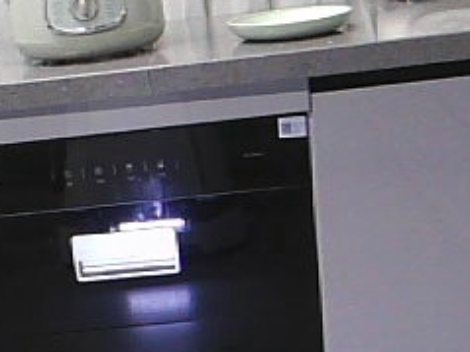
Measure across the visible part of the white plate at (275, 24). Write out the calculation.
Physical span ≈ 17.4 cm
Opposite edges: (231, 29), (347, 17)
Span in pixels = √((347 - 231)² + (29 - 17)²) = 117 px
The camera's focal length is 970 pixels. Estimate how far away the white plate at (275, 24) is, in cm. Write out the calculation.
Depth = focal length · physical span / span in pixels = 970 · 17.4 / 117 = 144.3 cm
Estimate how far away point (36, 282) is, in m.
1.52
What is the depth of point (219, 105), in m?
1.41
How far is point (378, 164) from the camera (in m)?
1.43
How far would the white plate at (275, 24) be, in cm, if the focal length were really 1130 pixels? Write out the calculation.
Depth = focal length · physical span / span in pixels = 1130 · 17.4 / 117 = 168.1 cm
